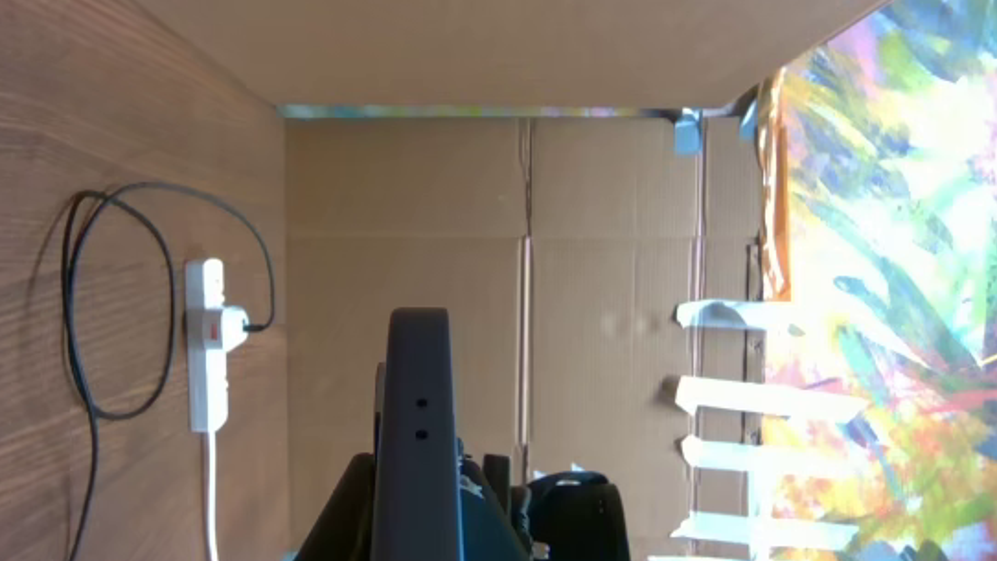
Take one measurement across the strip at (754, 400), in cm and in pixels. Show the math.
Real span: about 32.6 cm
Opposite edges: (675, 393), (860, 411)
Span in the image = sqrt((860 - 675)^2 + (411 - 393)^2) = 186 px
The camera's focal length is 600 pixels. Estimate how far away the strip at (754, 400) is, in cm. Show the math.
Depth = focal length * real span / span in the image = 600 * 32.6 / 186 = 105.2 cm
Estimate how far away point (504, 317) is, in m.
1.076
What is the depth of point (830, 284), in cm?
103.7
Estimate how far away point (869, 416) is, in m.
1.046
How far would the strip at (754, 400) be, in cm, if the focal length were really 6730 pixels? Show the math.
Depth = focal length * real span / span in the image = 6730 * 32.6 / 186 = 1179.6 cm
